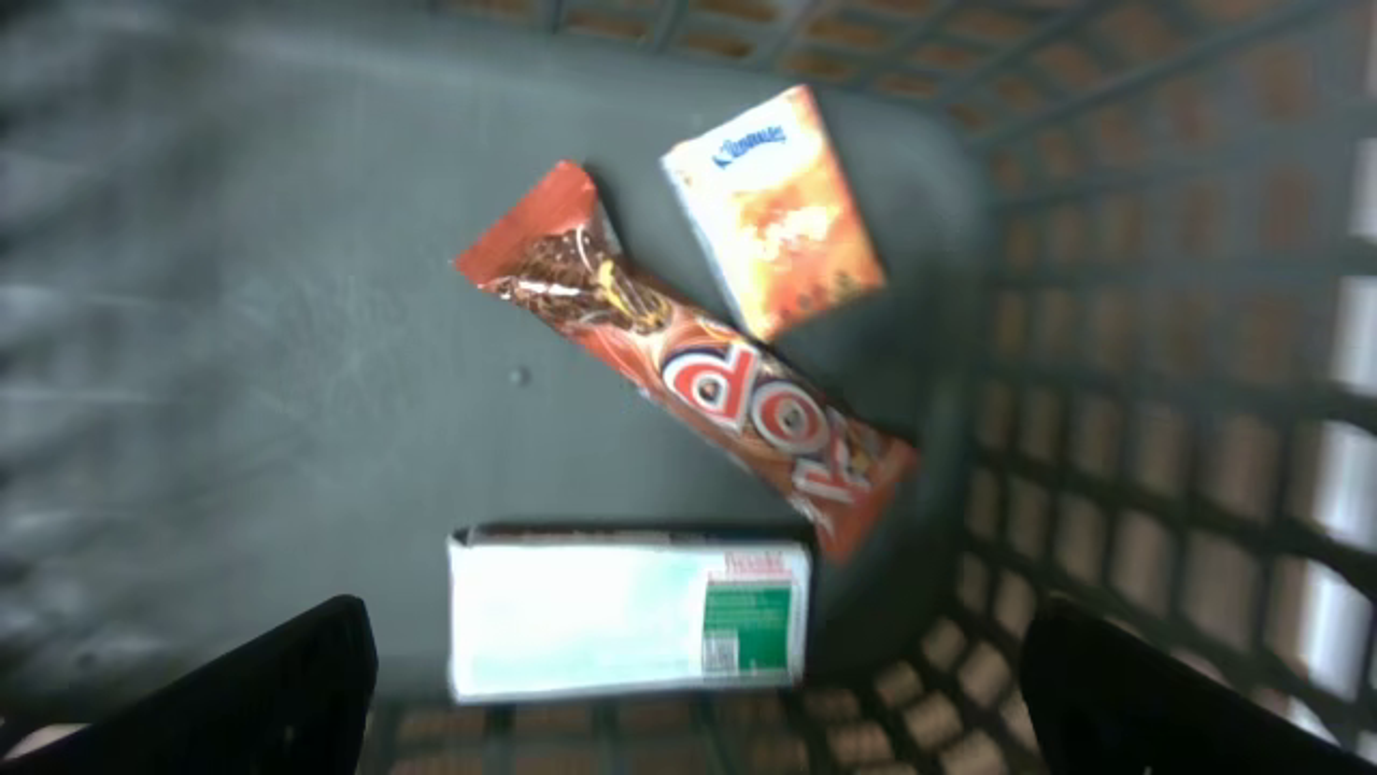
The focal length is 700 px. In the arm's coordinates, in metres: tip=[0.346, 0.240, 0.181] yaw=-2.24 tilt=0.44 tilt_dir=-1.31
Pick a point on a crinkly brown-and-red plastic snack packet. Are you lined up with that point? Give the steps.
Crinkly brown-and-red plastic snack packet: at (543, 261)
Going straight down, the gripper lands at: (567, 431)
Gap right in the image: about -0.009 m
Gap up in the image: about 0.059 m
Image right, in the arm's axes = (cos(yaw), sin(yaw)) = (cos(-2.24), sin(-2.24)) = (-0.620, -0.784)
Image up, in the arm's axes = (-sin(yaw), cos(yaw)) = (0.784, -0.620)
Move = gap right * image right + gap up * image up = -0.009 * (-0.620, -0.784) + 0.059 * (0.784, -0.620) = (0.052, -0.030) m
Target = tip + move = (0.346, 0.240) + (0.052, -0.030) = (0.398, 0.210) m
Distance to move = sqrt(0.052^2 + (-0.030)^2) = 0.060 m
Lined up (within 0.02 m)? 0.060 >= 0.02, so no
